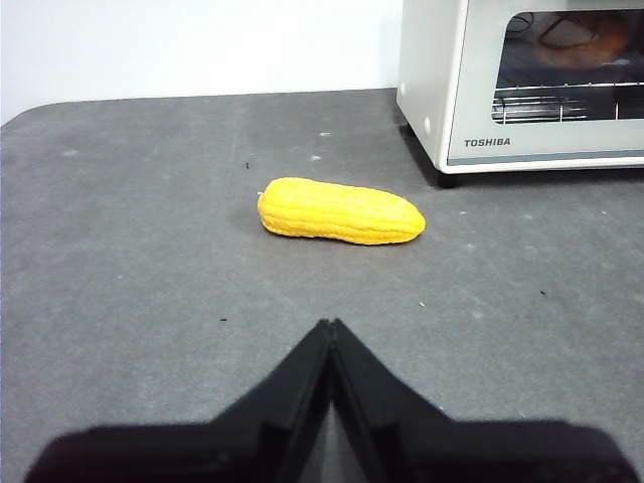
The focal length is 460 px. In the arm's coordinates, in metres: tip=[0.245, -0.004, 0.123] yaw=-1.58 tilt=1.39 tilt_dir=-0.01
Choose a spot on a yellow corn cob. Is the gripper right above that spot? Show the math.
Yellow corn cob: pixel (296, 206)
Where the gripper would land: below the image
Offset right in the image ≈ -0.028 m
Offset up in the image ≈ 0.231 m
Image right, in the arm's axes = (cos(yaw), sin(yaw)) = (cos(-1.58), sin(-1.58)) = (-0.009, -1.000)
Image up, in the arm's axes = (-sin(yaw), cos(yaw)) = (1.000, -0.009)
Move = offset right × image right + offset up × image up = -0.028 × (-0.009, -1.000) + 0.231 × (1.000, -0.009) = (0.231, 0.026) m
Goal = tip + move = (0.245, -0.004) + (0.231, 0.026) = (0.476, 0.022) m
Distance to move = √(0.231² + 0.026²) = 0.232 m
Lined up (within 0.02 m)? 0.232 ≥ 0.02, so no
